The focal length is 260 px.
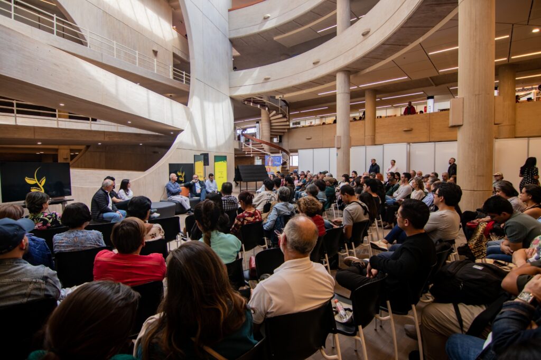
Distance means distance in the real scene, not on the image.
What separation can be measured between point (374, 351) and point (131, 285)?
77.3 inches

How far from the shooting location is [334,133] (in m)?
15.4

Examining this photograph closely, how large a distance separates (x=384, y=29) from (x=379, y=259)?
809cm

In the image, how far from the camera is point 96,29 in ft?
32.8

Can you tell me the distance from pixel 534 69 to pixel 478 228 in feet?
36.5

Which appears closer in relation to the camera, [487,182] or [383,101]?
[487,182]

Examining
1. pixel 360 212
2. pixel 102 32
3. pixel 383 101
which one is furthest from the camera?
pixel 383 101

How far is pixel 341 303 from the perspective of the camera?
198cm

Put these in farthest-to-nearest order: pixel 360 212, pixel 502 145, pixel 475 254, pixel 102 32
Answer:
pixel 102 32 > pixel 502 145 > pixel 360 212 > pixel 475 254

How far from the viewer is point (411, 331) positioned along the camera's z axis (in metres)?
2.29

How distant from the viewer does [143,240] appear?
1.95m

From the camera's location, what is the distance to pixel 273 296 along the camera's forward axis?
142 centimetres

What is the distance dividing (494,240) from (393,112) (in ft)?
69.6

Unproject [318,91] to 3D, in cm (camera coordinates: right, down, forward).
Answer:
(246, -456, 1334)

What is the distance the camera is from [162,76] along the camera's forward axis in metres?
11.5

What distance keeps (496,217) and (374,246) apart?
1197 millimetres

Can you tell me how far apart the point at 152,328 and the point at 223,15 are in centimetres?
1551

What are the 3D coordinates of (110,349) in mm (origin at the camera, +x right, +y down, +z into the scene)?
(-502, 531, 810)

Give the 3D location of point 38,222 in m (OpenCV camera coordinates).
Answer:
(-2.99, 0.55, 3.34)

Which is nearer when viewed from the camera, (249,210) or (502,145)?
(249,210)

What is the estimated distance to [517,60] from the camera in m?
9.07

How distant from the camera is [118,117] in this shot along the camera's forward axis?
9.22m
